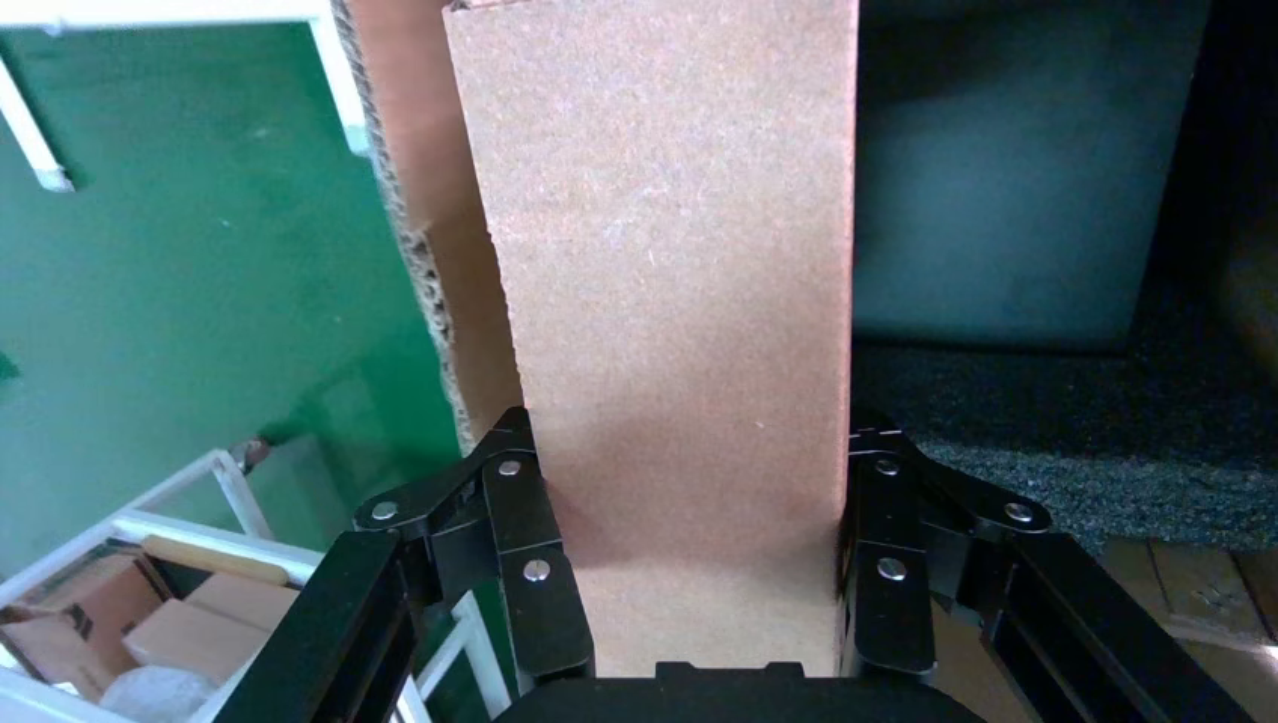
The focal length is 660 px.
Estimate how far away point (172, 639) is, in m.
1.164
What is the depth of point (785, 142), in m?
0.095
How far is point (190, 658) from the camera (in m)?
1.119
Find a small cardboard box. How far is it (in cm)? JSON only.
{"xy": [672, 302], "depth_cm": 10.8}
